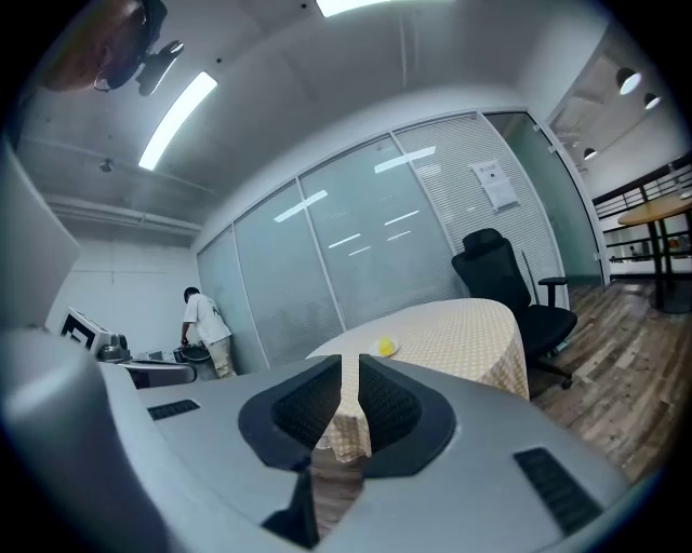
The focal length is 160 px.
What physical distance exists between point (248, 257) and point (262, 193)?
0.783 meters

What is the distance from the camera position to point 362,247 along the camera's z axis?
4.533ft

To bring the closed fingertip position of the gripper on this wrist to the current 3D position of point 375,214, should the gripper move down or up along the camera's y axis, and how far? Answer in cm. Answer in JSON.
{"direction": "up", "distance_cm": 58.2}

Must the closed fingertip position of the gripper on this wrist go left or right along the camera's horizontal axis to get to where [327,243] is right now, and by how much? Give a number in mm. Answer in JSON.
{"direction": "left", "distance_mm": 179}

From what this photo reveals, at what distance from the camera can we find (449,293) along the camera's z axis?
118.1 cm

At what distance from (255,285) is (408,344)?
5.588 ft

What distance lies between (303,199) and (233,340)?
1.992 m

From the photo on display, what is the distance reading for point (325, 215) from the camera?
148.0 centimetres

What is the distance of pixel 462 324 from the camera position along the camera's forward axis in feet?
1.768

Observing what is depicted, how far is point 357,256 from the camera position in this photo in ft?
4.577

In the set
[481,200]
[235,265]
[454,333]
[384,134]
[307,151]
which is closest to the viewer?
[454,333]

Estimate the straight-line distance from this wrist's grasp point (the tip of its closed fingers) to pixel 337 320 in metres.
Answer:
1.376

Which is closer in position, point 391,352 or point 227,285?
point 391,352

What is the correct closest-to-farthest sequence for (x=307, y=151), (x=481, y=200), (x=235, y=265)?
(x=481, y=200), (x=307, y=151), (x=235, y=265)

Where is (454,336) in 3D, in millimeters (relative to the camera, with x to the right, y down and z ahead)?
(365, 207, 483)

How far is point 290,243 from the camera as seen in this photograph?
1585 mm

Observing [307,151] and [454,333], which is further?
[307,151]

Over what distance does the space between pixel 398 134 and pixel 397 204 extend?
79.5 centimetres

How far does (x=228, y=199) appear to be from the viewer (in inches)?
74.58

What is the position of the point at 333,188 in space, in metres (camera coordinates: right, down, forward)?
(-0.133, -0.840, 1.463)

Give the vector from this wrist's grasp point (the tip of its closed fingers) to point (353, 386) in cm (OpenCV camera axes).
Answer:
(2.3, 26.8, 31.9)

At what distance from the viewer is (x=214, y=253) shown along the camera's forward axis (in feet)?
6.453

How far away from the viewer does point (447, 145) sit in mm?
1152

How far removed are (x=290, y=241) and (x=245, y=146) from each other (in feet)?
5.630

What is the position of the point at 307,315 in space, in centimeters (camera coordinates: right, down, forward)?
(-38.1, 38.4, 152.2)

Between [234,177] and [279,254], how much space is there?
4.949ft
